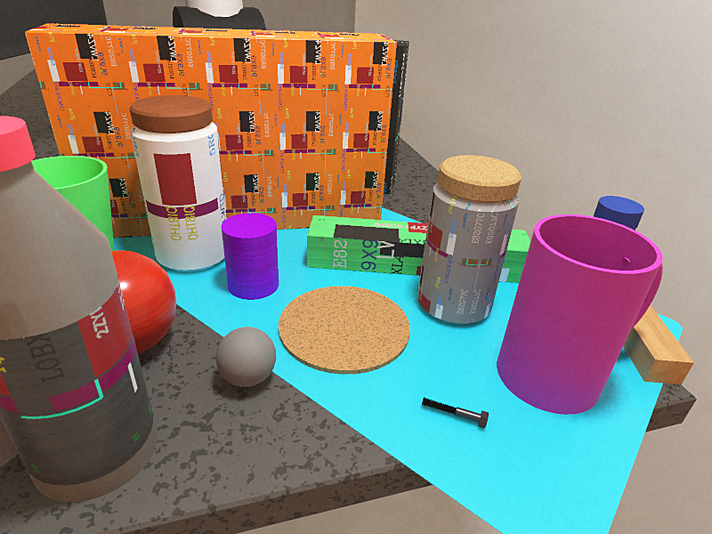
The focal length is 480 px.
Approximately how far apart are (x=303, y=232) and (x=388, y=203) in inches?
5.06

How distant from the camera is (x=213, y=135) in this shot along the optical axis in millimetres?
396

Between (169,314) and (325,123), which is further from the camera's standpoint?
(325,123)

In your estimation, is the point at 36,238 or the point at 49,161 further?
the point at 49,161

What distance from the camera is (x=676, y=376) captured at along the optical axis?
0.349m

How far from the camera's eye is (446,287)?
1.234 ft

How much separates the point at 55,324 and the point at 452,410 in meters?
0.230

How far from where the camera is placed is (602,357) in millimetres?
297

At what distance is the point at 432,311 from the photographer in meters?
0.395

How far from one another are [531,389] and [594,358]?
4.7cm

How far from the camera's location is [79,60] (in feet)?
1.308

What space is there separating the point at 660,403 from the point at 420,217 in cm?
30.6

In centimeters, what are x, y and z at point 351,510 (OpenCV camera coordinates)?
(-0.9, 53.6, 106.2)

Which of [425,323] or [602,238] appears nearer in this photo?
[602,238]

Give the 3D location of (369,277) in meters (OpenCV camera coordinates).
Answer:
(0.013, 0.010, 0.451)

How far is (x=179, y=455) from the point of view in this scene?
282mm

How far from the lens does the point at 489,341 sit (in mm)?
382
